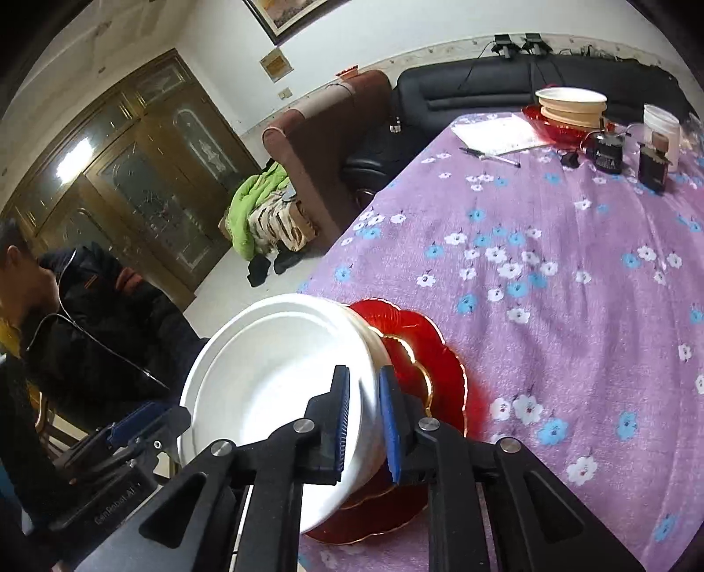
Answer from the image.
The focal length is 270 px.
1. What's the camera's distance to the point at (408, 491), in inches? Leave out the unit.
5.3
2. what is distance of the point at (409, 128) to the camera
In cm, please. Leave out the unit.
127.4
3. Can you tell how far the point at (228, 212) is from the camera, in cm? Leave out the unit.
222.7
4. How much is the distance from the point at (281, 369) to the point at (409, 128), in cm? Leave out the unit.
153.3
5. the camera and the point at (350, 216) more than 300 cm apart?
nope
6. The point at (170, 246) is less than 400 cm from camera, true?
yep
